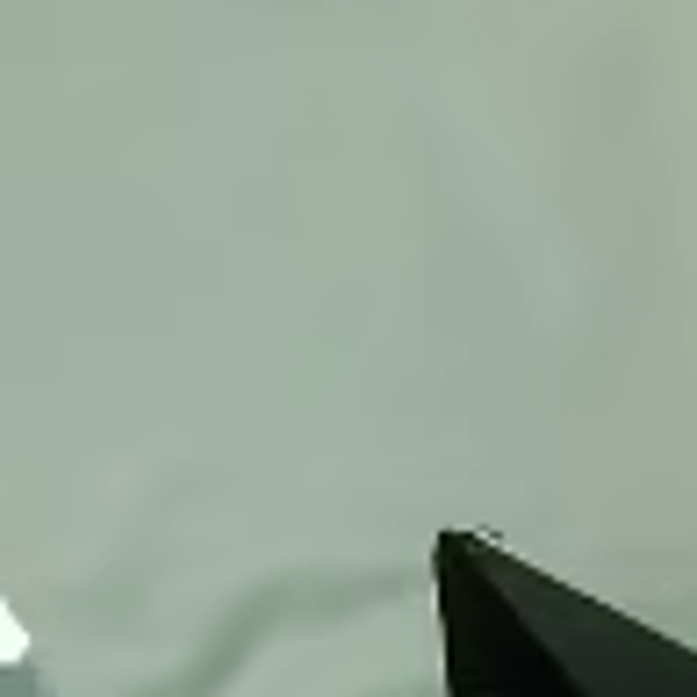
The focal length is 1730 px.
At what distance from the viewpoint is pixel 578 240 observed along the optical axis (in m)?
0.326

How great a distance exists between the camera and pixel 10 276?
276 millimetres

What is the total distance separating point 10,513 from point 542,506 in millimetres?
111

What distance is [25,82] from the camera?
264 millimetres

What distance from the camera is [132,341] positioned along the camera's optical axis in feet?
0.955

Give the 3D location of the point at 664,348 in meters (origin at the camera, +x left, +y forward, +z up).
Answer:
(-0.061, 0.348, 0.000)

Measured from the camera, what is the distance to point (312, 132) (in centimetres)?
29.0

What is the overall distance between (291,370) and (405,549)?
5.1cm

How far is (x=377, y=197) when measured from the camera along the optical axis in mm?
300

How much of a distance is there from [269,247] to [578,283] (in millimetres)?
66

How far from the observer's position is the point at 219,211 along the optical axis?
28.8 cm

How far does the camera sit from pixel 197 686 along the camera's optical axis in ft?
1.077

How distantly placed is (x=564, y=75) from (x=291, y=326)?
0.065 meters

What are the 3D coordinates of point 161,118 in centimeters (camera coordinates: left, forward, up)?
(3.0, 27.6, 3.7)

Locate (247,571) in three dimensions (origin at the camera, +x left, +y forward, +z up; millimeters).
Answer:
(19, 322, -41)

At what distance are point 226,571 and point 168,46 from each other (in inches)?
3.99

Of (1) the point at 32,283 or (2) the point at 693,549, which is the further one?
(2) the point at 693,549

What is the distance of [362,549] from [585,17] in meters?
0.107

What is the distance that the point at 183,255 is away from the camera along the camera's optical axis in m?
0.288
